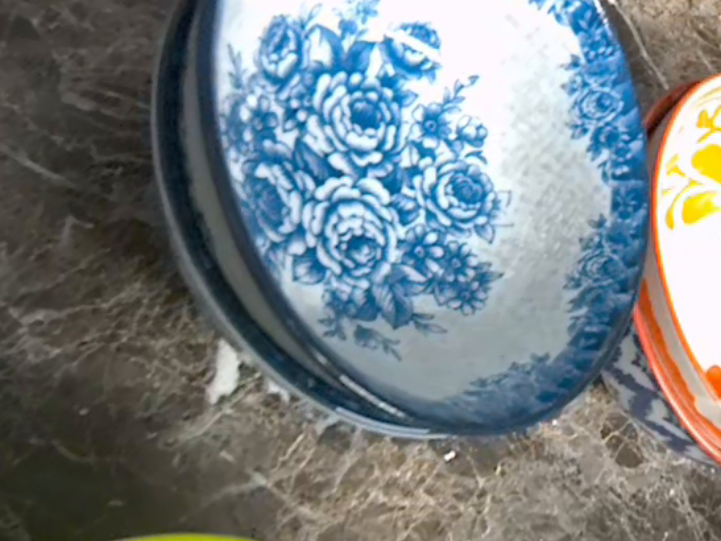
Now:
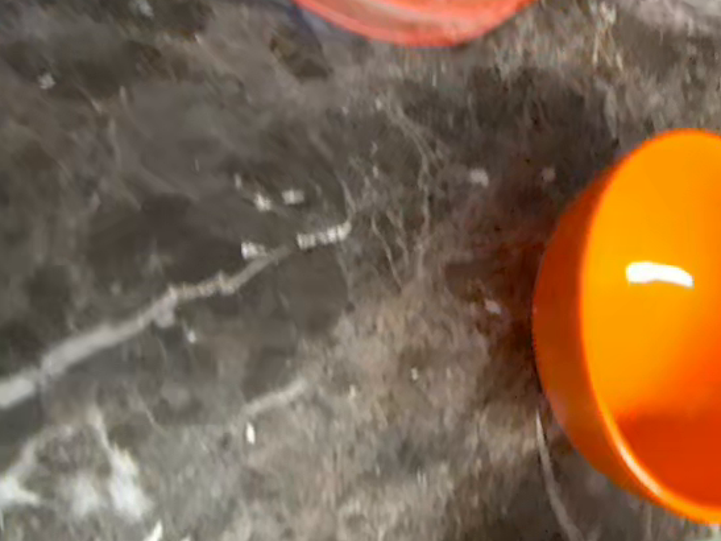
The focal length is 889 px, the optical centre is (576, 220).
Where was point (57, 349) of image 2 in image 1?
out of view
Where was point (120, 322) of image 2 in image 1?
out of view
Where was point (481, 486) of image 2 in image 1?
out of view
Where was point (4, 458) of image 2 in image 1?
out of view
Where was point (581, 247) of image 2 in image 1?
out of view
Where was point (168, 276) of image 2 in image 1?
out of view
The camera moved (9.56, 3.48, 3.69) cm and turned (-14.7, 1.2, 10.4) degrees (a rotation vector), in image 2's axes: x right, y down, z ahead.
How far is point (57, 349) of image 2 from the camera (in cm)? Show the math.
Same point in image 1: out of view, so can't triangulate
Depth ≈ 21.0 cm
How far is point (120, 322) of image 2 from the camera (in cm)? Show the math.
Same point in image 1: out of view, so can't triangulate
Depth ≈ 22.0 cm
